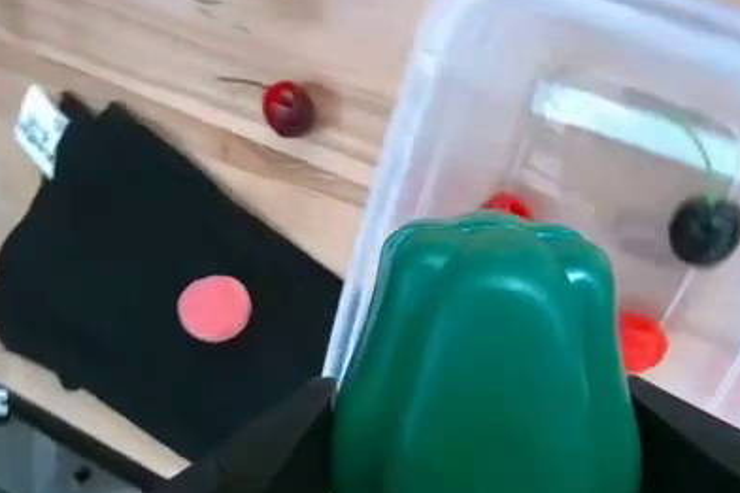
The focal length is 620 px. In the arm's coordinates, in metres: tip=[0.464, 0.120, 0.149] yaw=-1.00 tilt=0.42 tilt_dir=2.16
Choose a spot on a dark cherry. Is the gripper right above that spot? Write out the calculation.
Dark cherry: pixel (706, 233)
Spot straight below the gripper: (483, 406)
Gap right in the picture ≈ 0.034 m
Gap up in the picture ≈ 0.005 m
Picture right, in the arm's axes = (cos(yaw), sin(yaw)) = (cos(-1.00), sin(-1.00)) = (0.540, -0.841)
Picture up, in the arm's axes = (-sin(yaw), cos(yaw)) = (0.841, 0.540)
Move = gap right × picture right + gap up × picture up = 0.034 × (0.540, -0.841) + 0.005 × (0.841, 0.540) = (0.023, -0.026) m
Goal = tip + move = (0.464, 0.120) + (0.023, -0.026) = (0.487, 0.094) m
Length of the move = √(0.023² + (-0.026)²) = 0.035 m
Lined up (within 0.02 m)? 0.035 ≥ 0.02, so no
